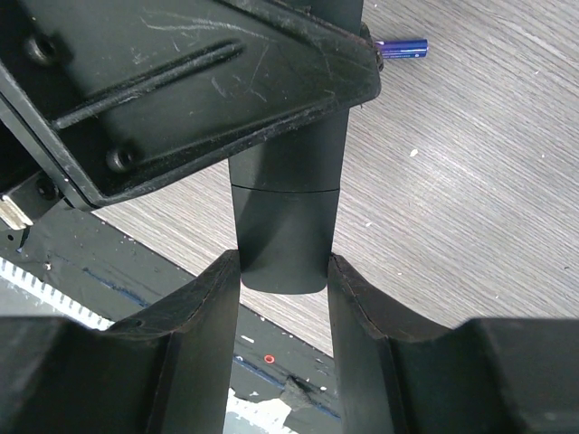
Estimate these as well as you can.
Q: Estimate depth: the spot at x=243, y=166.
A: Relative to the camera, the spot at x=243, y=166 sits at a depth of 11.7 centimetres.
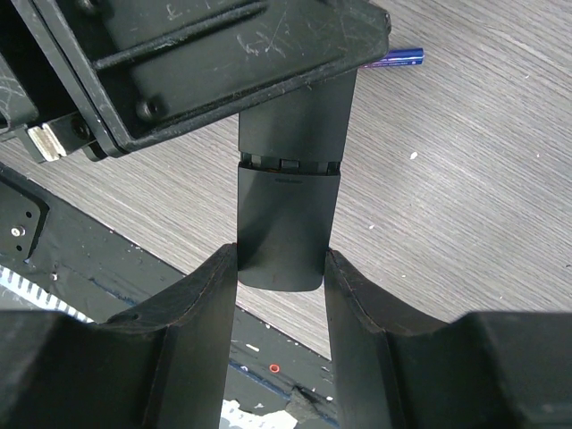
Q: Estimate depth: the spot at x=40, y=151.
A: Relative to the camera, the spot at x=40, y=151 sits at a depth of 8.9 centimetres.
